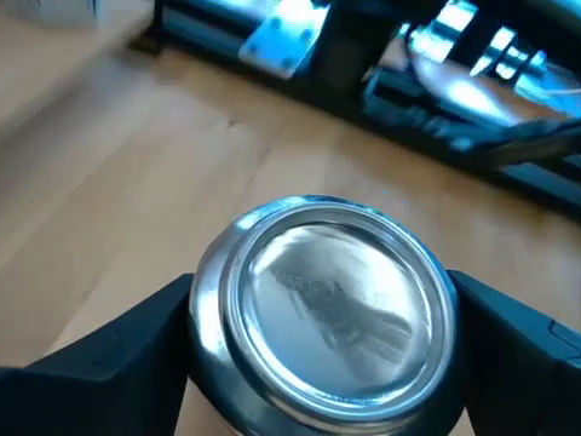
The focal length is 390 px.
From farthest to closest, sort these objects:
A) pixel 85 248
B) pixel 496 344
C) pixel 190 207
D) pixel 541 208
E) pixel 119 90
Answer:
pixel 541 208 → pixel 119 90 → pixel 190 207 → pixel 85 248 → pixel 496 344

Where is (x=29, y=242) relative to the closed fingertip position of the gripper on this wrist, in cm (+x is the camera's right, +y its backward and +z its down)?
(-15.1, -10.1, -0.6)

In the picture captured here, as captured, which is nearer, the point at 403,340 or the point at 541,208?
the point at 403,340

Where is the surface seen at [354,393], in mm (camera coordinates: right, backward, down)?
(12, -76, 34)

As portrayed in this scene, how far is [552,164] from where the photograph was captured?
0.360 meters

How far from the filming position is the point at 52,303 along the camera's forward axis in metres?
0.196

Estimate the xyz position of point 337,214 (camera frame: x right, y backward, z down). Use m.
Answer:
(0.011, -0.099, -0.001)

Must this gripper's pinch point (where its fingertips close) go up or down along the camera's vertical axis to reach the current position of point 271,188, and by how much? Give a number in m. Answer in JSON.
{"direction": "up", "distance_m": 0.041}

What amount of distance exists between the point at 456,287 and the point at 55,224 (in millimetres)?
219

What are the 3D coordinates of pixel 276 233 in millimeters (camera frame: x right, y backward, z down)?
(-3, -93, 4)

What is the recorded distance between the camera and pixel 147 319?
7.5cm

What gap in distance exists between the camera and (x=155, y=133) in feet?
0.926

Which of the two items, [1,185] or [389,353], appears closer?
[389,353]

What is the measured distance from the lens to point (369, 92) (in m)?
0.342

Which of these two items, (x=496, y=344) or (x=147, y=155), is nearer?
(x=496, y=344)

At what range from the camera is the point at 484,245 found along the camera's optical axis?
30.3cm

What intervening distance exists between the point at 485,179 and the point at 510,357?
31.2cm

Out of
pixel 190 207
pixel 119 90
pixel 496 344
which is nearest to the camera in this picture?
pixel 496 344

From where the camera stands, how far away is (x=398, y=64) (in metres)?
0.374

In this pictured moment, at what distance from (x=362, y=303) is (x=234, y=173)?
0.206 meters

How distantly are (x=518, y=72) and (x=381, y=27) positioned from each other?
0.282 meters

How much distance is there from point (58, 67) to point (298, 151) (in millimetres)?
172

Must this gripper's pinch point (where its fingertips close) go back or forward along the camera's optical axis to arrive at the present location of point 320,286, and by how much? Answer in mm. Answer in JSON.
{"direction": "back", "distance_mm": 21}

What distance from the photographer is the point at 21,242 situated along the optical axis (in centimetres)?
20.9

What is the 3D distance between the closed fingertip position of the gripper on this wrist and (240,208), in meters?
0.160

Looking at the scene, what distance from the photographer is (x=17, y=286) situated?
0.196m

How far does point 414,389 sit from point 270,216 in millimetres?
48
